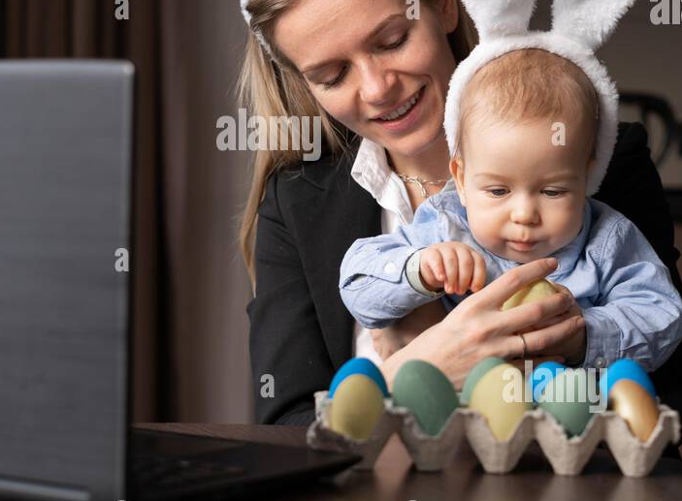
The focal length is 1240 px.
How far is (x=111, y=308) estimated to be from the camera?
631 mm

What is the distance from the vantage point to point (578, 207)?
124 centimetres

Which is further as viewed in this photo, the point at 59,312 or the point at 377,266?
the point at 377,266

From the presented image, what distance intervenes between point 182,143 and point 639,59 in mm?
1405

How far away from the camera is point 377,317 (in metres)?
1.31

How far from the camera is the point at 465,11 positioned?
5.30 feet

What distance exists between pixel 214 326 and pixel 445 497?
250 cm

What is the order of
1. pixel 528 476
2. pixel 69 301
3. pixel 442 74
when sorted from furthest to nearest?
1. pixel 442 74
2. pixel 528 476
3. pixel 69 301

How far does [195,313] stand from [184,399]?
0.22 m

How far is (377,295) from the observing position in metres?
1.29

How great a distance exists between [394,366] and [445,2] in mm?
597

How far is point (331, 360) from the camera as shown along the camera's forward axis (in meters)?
1.59

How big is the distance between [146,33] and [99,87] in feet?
8.17

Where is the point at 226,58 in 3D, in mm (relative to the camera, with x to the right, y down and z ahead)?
(-294, -494, 3168)

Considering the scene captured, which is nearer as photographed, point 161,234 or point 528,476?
point 528,476

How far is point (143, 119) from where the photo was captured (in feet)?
10.1

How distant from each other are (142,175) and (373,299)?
5.95ft

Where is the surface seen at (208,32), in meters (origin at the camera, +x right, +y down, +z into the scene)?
(-0.34, -0.56, 3.18)

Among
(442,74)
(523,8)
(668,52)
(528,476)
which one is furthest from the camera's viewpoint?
(668,52)

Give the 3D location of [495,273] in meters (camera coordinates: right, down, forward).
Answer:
(0.16, 0.02, 1.31)

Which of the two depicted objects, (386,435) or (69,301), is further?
(386,435)

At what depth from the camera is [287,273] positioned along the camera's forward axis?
1662 millimetres

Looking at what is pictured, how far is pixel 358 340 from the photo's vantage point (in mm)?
1582
